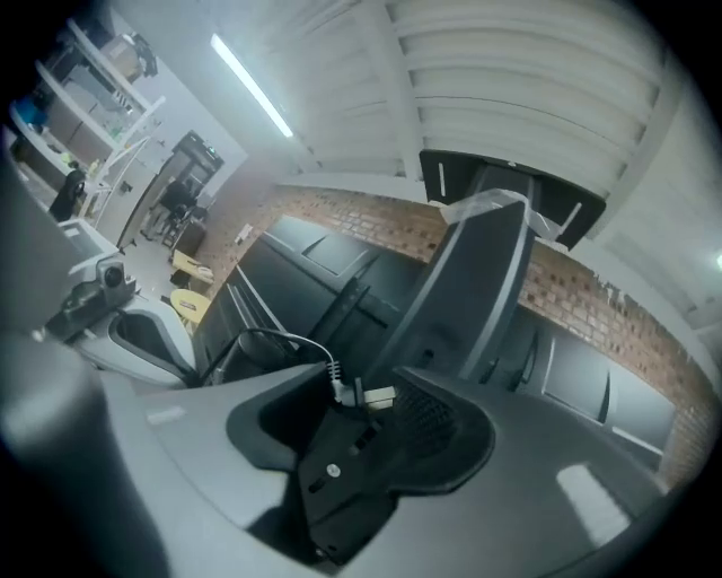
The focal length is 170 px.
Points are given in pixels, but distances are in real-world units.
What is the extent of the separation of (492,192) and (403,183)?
56.79 inches

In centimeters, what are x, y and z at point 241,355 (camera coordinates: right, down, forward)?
(-10.4, 6.0, 12.4)

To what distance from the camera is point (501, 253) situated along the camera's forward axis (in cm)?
11.5

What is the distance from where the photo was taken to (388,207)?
126.3cm

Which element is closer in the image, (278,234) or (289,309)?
(289,309)

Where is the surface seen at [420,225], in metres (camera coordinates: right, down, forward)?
(0.395, -0.411, 1.093)

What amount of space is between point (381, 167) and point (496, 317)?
1839mm

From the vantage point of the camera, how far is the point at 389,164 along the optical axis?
140.6 centimetres

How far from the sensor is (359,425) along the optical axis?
0.11m

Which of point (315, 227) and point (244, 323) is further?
point (315, 227)

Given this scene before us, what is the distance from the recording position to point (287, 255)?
39.8cm

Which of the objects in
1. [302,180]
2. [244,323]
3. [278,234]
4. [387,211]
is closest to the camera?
[244,323]

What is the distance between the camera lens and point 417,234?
107.1 cm

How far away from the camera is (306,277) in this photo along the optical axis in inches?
13.21

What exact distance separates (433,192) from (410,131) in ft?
3.79

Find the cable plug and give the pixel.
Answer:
[348,395]

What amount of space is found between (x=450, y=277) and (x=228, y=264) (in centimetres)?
258.0

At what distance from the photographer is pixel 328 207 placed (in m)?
1.54
